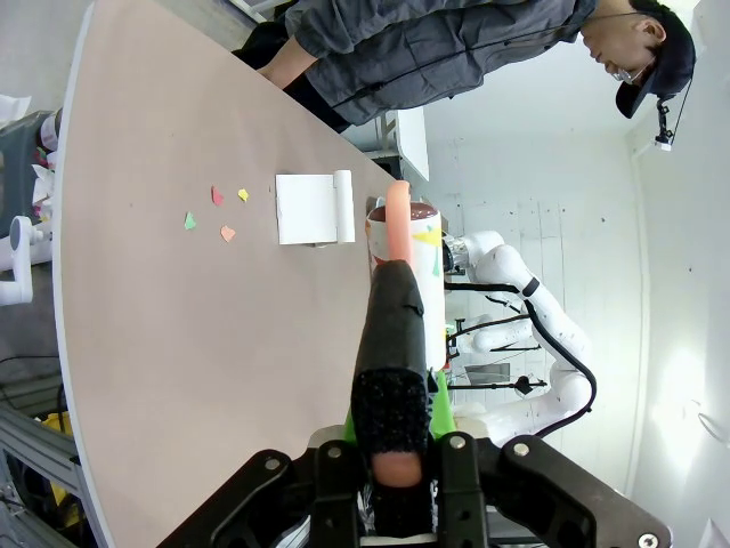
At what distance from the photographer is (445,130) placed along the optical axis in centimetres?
394.4

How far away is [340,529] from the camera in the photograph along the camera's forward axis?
78 mm

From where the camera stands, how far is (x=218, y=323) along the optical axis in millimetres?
439

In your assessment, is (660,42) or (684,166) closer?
(660,42)

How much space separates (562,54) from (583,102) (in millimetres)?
631

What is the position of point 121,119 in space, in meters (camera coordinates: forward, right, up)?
(0.298, -0.226, 0.158)

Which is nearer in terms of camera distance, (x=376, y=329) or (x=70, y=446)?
(x=376, y=329)

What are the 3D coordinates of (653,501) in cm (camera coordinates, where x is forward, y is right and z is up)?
(283.8, 257.1, -190.0)

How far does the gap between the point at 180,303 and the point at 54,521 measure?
673 millimetres

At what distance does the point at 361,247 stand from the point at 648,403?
3.69 metres

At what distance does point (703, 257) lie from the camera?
2234mm

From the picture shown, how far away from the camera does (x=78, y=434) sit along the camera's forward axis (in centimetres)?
25.2

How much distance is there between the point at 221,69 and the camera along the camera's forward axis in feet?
1.43

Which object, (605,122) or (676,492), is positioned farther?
(605,122)

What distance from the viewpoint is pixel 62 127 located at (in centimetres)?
24.1

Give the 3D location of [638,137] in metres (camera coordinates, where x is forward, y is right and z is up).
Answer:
(3.120, 2.481, 1.480)

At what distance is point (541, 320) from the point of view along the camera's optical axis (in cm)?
100.2

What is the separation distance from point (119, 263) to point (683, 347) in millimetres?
3516

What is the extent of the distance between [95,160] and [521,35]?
0.77 metres

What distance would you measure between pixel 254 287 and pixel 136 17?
35.5 cm

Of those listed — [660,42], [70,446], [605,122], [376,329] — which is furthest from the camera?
[605,122]

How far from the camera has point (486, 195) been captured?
155.35 inches

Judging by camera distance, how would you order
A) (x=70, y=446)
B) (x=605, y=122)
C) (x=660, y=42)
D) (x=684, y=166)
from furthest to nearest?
(x=605, y=122) → (x=684, y=166) → (x=660, y=42) → (x=70, y=446)
